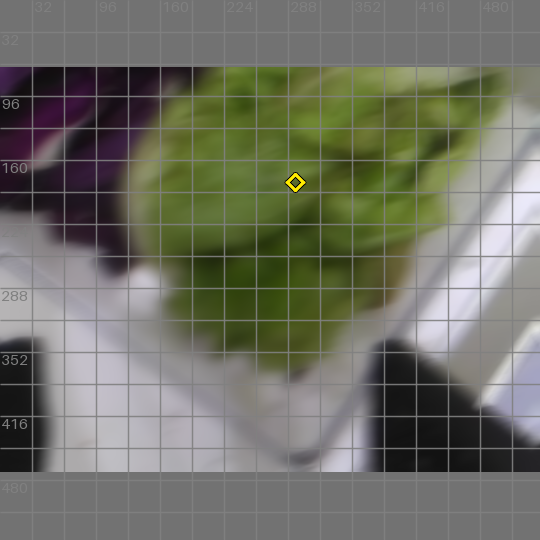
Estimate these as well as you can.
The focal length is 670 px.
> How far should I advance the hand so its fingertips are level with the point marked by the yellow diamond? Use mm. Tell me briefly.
90 millimetres or so.
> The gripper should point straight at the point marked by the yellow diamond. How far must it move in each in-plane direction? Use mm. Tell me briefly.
Correction is 27 millimetres right and 8 millimetres up.
